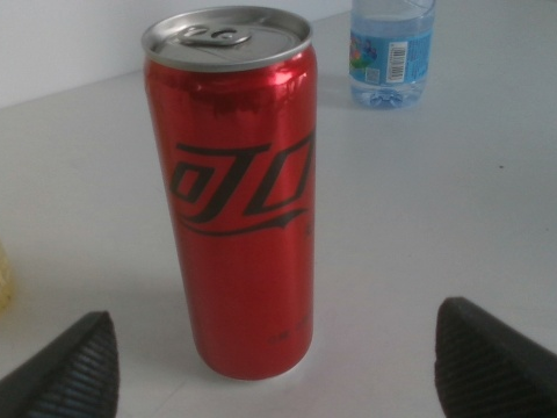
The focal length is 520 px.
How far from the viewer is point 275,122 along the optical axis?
162 mm

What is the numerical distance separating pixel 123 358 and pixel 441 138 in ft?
0.935

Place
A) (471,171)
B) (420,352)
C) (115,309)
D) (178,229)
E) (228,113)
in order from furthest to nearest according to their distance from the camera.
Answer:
(471,171), (115,309), (420,352), (178,229), (228,113)

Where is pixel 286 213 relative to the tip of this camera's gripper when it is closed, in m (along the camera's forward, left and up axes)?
(0.066, -0.001, 0.028)

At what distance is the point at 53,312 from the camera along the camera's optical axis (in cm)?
28.2

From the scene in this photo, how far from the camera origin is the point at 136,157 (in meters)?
0.415

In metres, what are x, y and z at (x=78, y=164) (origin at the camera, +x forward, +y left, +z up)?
(0.411, 0.157, 0.035)

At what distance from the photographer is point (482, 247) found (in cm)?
30.3

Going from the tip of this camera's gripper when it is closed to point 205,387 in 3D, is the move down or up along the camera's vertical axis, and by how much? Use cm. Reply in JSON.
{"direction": "down", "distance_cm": 5.1}

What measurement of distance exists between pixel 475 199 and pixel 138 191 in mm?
229

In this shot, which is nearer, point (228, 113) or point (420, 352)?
point (228, 113)

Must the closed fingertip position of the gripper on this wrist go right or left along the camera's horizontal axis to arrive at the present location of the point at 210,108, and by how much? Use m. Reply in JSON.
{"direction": "left", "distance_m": 0.021}

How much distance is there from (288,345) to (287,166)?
0.090 meters

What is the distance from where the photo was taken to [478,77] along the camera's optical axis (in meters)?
0.501

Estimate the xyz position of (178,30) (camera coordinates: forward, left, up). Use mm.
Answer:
(173, 33, 59)

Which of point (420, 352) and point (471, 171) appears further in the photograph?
point (471, 171)

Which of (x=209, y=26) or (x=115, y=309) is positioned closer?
(x=209, y=26)

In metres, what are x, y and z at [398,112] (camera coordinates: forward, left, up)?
(0.452, -0.103, 0.083)

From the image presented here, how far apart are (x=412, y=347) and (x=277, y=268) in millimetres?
91

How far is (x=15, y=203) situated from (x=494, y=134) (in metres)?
0.359

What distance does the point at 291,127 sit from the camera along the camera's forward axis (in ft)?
0.560

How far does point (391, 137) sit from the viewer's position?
41.7 centimetres

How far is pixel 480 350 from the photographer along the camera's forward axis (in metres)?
0.097

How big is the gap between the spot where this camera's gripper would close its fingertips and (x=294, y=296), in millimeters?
96

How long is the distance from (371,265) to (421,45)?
0.213 meters

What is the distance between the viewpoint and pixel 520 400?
0.085 meters

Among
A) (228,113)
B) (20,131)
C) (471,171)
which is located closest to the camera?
(228,113)
